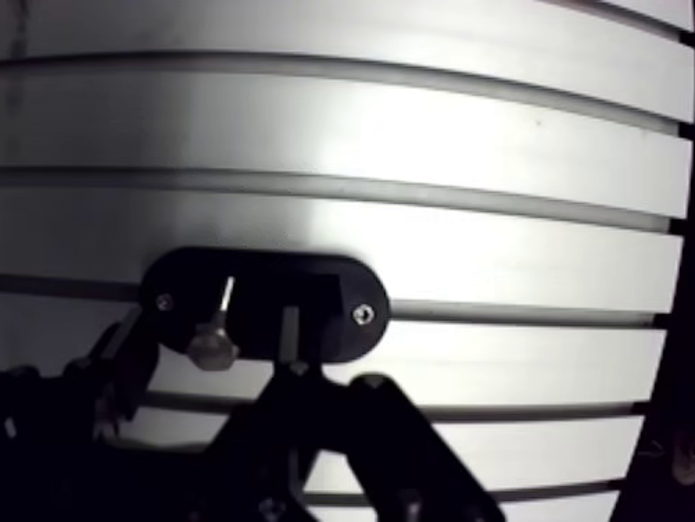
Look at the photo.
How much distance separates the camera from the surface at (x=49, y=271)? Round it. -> 21 cm
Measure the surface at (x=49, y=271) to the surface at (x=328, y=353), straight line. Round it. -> 13 cm
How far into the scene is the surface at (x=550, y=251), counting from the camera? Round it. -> 23 cm
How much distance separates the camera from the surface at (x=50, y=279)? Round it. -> 22 cm
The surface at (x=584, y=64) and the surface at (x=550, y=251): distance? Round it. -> 9 cm
